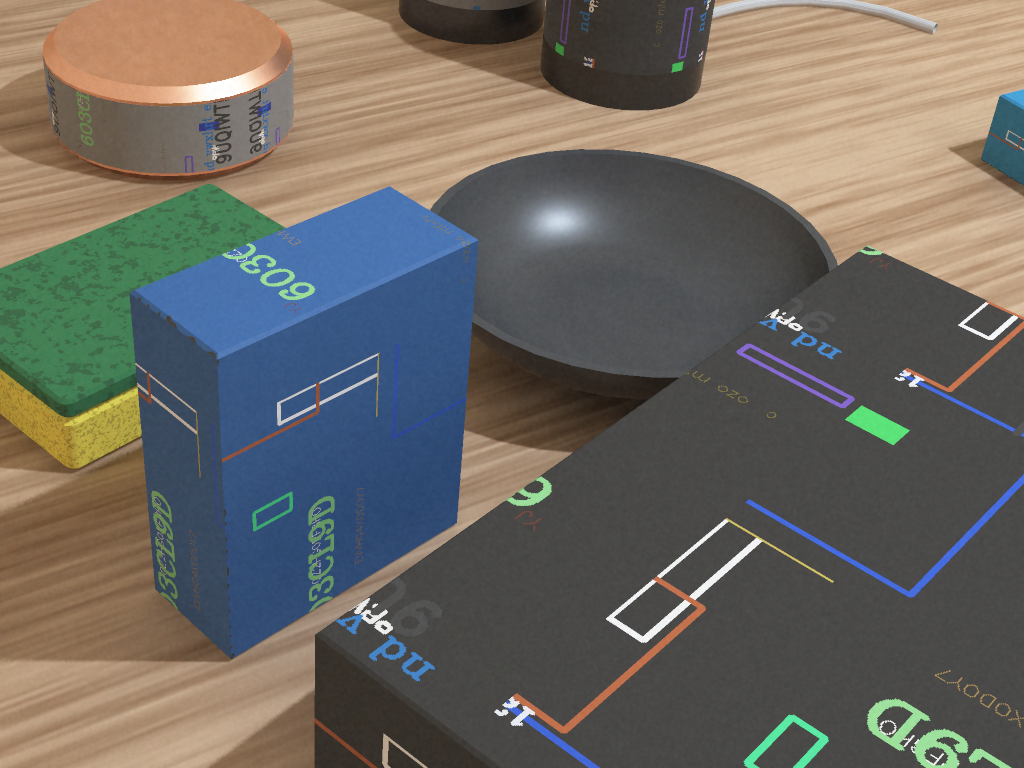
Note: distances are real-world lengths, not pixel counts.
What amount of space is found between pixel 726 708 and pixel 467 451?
15.4 cm

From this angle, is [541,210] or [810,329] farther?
[541,210]

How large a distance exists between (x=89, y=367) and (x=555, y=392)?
131mm

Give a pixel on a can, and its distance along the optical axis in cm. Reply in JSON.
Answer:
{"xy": [169, 86], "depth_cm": 49.9}

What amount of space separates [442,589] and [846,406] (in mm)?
113

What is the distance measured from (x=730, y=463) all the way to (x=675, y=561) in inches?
1.39

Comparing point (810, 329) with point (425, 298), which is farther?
point (810, 329)

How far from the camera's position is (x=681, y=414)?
0.347 meters

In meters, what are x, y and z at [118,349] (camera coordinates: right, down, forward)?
(-0.104, -0.009, 0.402)

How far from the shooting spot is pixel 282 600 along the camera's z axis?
35.3cm

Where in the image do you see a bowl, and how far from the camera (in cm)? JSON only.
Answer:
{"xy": [625, 264], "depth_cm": 49.2}

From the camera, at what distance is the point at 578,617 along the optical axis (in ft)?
0.963

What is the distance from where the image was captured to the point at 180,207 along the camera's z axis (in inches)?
18.13

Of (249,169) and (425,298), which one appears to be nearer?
(425,298)

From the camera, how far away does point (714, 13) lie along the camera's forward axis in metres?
0.661

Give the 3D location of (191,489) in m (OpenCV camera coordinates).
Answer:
(-0.069, 0.023, 0.330)

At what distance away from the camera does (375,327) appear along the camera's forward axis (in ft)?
1.081

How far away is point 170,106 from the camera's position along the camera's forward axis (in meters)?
0.499

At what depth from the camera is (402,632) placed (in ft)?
0.941
